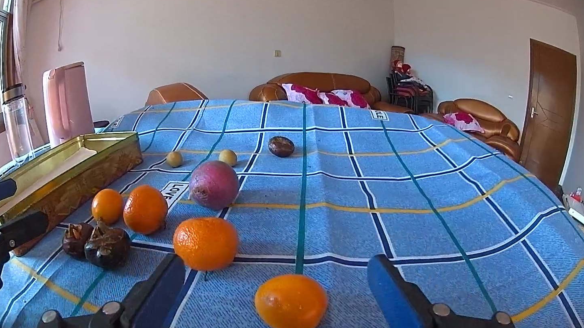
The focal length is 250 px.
If someone viewed this photo upside down, would the small orange at pixel (290, 302) look higher than the purple fruit at pixel (214, 180) to them?
yes
If this photo were turned upside down, would the pink kettle show up to the right or left of the small orange at pixel (290, 302)?
right
From the camera's view, which side of the pink kettle should I push, right or left, to slide it away from the purple fruit at pixel (214, 180)?
right
First claim: the pink kettle is not nearer the camera than the small orange at pixel (290, 302). Second claim: the small orange at pixel (290, 302) is not nearer the camera than the pink kettle. Which is mistaken, the second claim or the first claim?
the second claim
If the pink kettle and the purple fruit at pixel (214, 180) were towed in a line straight toward the camera, would the purple fruit at pixel (214, 180) be in front?
yes
